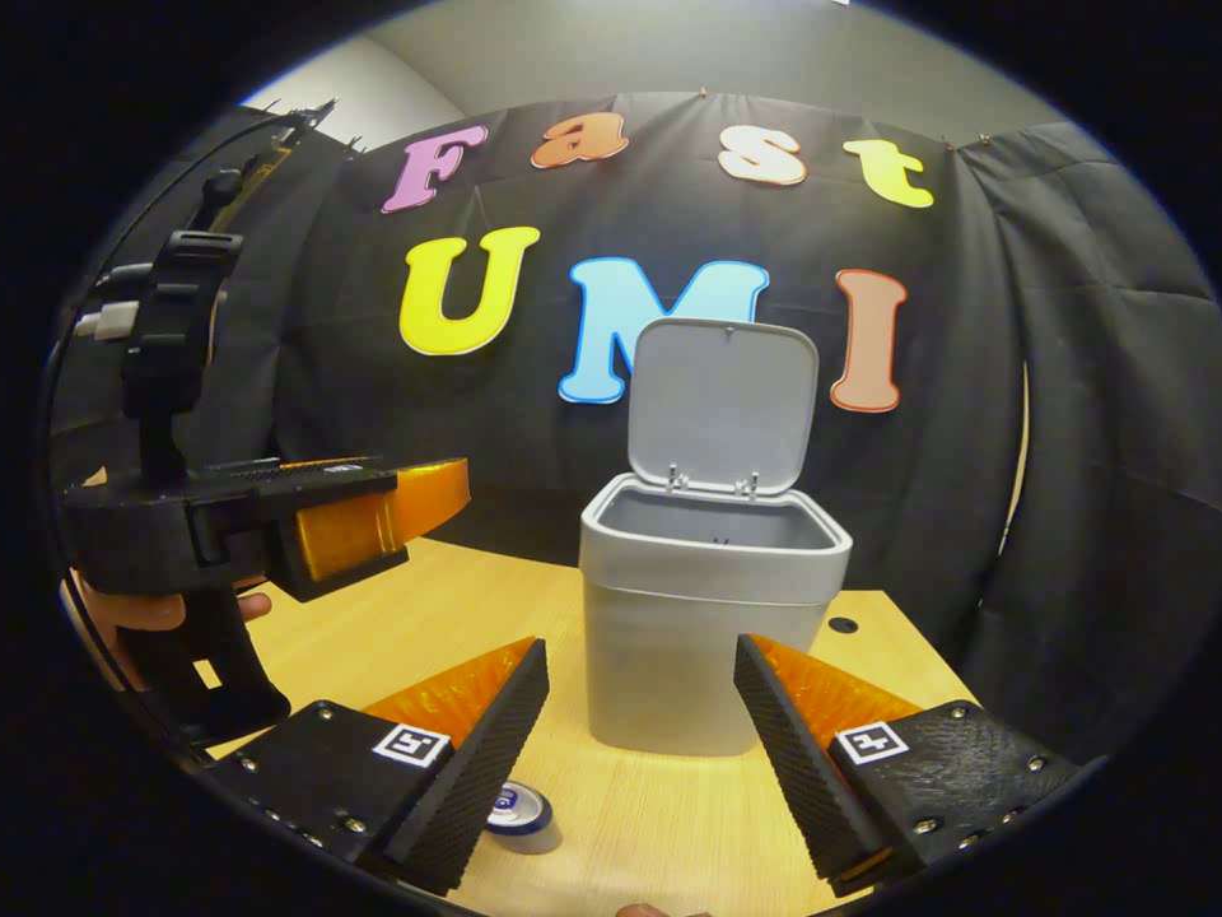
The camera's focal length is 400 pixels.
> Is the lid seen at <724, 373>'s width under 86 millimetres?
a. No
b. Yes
a.
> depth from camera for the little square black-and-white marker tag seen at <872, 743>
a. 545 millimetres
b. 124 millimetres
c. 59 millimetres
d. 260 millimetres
c.
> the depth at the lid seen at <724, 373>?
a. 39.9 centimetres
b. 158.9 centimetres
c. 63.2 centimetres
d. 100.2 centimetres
a.
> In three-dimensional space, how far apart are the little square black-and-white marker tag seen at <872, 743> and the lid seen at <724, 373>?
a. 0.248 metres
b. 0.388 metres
b.
